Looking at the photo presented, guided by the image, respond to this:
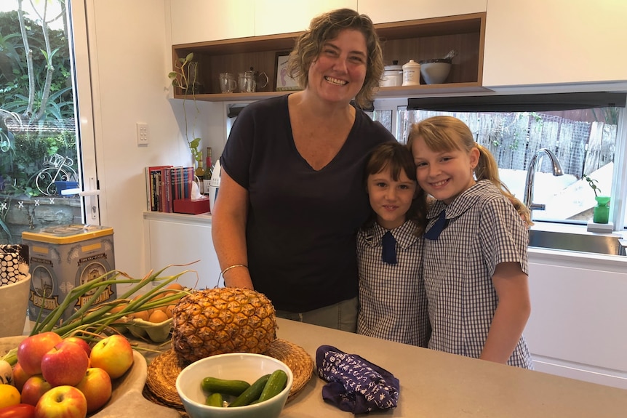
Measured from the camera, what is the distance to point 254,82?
9.20 ft

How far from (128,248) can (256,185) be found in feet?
5.71

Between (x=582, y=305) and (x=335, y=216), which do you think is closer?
(x=335, y=216)

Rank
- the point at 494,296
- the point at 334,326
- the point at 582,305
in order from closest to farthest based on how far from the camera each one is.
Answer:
the point at 494,296 < the point at 334,326 < the point at 582,305

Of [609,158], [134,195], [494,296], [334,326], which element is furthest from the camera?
[134,195]

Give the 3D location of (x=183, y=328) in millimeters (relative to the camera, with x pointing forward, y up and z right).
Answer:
(751, -196, -212)

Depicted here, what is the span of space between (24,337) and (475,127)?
2359 millimetres

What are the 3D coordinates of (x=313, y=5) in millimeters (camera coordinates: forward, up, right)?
(2357, 1045, -2)

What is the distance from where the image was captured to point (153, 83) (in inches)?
109

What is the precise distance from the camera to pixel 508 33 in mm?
1979

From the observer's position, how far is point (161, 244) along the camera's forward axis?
9.11 feet

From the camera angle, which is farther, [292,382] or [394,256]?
[394,256]

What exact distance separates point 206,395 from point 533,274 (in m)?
1.66

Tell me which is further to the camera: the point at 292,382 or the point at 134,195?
the point at 134,195

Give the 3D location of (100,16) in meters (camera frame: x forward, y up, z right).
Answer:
(2.43, 1.02, -1.13)

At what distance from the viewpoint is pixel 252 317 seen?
78 cm

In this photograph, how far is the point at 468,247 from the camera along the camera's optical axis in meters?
1.12

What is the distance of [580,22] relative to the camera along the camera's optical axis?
72.9 inches

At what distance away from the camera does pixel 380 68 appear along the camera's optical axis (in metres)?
1.38

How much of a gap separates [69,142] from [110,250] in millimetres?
1635

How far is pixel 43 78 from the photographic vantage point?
227cm

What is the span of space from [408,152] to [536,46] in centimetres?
110

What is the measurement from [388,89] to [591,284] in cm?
127
